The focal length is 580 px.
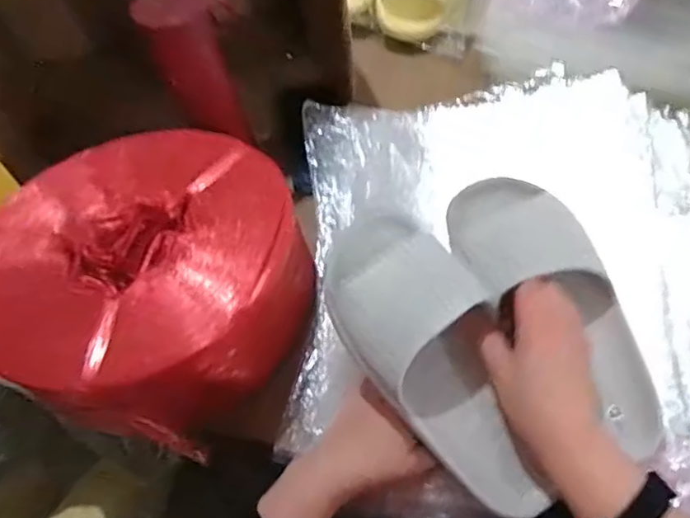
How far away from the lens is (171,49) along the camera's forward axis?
1.882ft

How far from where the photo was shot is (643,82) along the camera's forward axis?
2.256ft

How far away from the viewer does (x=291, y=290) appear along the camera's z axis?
0.561 metres

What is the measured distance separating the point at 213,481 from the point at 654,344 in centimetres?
49.7

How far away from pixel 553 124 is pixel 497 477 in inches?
14.81

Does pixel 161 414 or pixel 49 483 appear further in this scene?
pixel 49 483

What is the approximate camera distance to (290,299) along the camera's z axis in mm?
561

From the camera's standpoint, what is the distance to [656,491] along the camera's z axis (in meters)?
0.366

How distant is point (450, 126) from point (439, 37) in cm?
26.3

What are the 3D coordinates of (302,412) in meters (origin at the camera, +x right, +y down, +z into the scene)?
(-0.038, 0.142, 0.538)

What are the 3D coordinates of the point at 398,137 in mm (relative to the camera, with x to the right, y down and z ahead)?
(61, -132, 639)

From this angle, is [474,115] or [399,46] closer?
[474,115]

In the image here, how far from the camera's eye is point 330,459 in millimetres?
466

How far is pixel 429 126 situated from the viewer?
0.644m

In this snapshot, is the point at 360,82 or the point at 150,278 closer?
the point at 150,278

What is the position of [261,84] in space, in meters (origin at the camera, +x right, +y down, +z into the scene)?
(-0.105, -0.230, 0.807)

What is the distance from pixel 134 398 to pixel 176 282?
0.329ft

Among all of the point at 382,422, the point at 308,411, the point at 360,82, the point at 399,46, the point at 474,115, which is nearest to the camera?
the point at 382,422

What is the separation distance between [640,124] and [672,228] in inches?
4.49

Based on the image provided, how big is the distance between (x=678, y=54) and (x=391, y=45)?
1.285 feet

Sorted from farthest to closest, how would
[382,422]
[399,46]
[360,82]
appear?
1. [399,46]
2. [360,82]
3. [382,422]

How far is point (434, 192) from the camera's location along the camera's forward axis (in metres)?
0.604

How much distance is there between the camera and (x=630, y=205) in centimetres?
54.7
